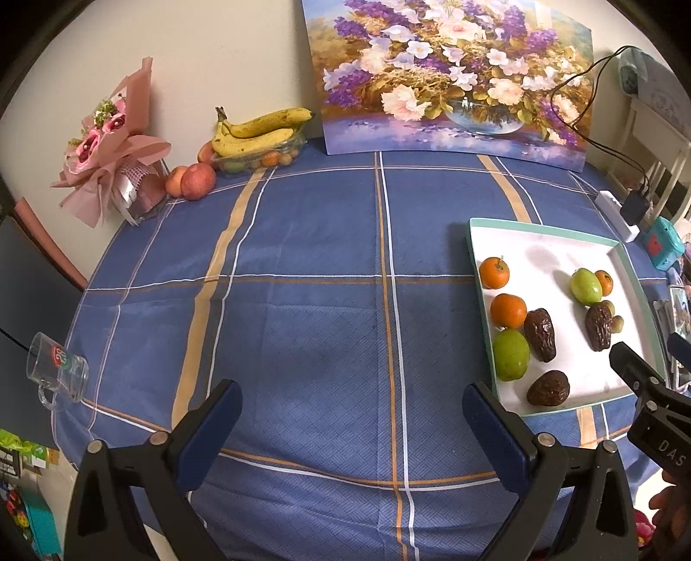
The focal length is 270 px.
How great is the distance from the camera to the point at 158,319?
299mm

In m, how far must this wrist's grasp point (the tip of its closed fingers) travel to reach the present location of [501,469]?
0.09

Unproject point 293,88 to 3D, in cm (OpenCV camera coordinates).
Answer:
(-11.3, -43.2, 39.2)

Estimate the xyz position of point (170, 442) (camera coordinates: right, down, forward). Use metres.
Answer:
(-0.056, 0.043, 0.060)

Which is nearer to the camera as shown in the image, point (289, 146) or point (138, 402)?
point (138, 402)

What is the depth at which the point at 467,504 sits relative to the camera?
0.528 ft

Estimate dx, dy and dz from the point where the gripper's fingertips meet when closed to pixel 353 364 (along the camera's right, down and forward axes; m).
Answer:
(0.004, 0.022, 0.115)

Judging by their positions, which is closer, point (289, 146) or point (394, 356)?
point (394, 356)

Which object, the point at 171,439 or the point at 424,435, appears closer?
the point at 171,439

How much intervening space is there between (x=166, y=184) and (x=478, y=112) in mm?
642

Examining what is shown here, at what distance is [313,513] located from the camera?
0.17 metres

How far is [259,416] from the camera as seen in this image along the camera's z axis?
22.6 cm

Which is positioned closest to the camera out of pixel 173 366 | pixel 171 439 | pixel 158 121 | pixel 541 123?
pixel 171 439

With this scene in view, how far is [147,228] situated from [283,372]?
1.527ft

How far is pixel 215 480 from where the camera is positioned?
189mm

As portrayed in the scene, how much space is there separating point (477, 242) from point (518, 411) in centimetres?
20.5

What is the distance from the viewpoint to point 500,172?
37.4 cm

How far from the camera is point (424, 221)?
32.7 centimetres

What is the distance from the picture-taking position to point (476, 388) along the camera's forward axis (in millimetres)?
96

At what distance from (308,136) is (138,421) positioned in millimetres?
607

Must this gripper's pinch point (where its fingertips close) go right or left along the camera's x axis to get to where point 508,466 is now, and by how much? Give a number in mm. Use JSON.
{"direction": "right", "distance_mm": 52}

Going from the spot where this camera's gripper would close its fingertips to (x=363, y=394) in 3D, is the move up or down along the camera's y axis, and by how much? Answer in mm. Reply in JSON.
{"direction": "down", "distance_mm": 47}

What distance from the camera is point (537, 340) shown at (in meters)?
0.21

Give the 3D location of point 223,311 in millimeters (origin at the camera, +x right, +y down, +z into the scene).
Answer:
(-151, 10, 291)

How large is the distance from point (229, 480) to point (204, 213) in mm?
419

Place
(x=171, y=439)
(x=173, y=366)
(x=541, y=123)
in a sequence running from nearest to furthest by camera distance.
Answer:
(x=171, y=439), (x=173, y=366), (x=541, y=123)

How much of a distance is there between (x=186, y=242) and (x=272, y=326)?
9.70 inches
